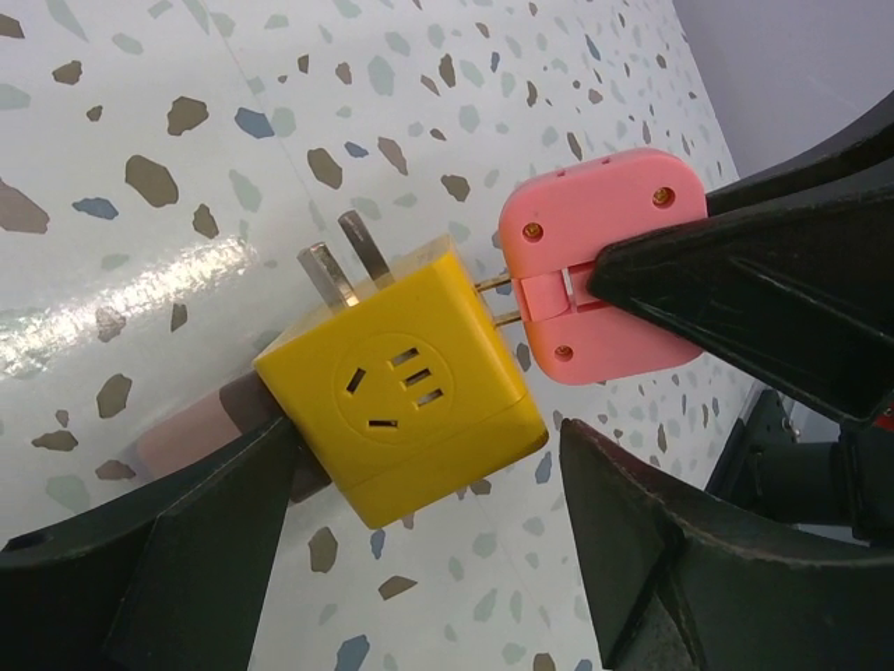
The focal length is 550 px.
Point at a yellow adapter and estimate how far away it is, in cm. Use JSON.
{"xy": [398, 406], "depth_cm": 13.8}
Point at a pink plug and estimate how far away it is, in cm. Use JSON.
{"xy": [594, 217], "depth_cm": 14.9}
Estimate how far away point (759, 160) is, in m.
0.597
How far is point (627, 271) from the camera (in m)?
0.148
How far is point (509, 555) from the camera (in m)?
0.265
